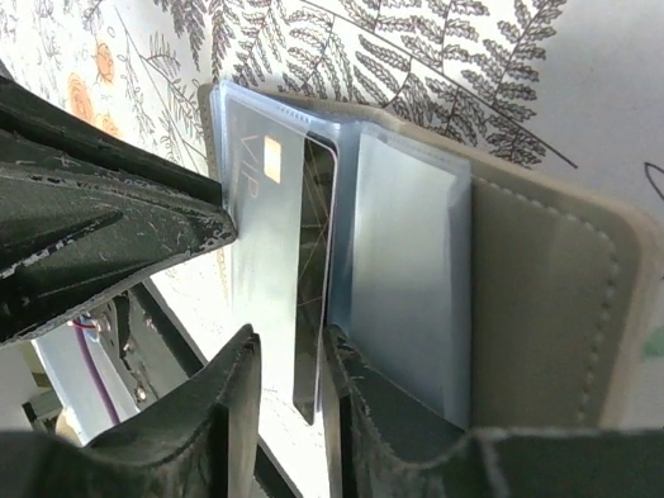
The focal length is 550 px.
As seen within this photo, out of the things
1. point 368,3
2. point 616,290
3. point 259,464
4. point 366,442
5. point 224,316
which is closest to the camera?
point 366,442

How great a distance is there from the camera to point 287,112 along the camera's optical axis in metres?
0.138

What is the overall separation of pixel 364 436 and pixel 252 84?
118mm

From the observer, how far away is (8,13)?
34.1 cm

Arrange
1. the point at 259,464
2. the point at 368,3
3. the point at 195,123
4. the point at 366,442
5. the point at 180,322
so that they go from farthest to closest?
the point at 180,322, the point at 259,464, the point at 195,123, the point at 368,3, the point at 366,442

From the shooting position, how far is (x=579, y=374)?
103mm

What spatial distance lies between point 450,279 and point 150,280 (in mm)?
238

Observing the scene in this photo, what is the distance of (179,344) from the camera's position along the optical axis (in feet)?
0.979

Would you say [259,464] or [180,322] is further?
[180,322]

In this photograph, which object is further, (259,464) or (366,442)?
(259,464)

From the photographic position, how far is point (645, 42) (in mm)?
85

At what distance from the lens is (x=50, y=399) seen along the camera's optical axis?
2117 millimetres

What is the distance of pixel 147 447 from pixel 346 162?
82mm

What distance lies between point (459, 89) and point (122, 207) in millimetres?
98

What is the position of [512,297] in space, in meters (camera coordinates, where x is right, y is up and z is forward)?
(0.035, -0.009, 0.109)

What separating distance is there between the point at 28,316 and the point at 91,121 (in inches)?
6.07

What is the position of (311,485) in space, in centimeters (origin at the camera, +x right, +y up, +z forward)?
(-0.9, -9.7, 22.2)

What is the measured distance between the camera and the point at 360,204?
13.1 centimetres

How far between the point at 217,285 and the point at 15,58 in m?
0.260

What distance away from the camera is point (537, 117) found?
0.332 ft

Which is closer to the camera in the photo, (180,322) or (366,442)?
(366,442)

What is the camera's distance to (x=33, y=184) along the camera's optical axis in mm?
143

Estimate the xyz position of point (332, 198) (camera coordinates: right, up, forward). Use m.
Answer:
(0.000, 0.012, 0.133)
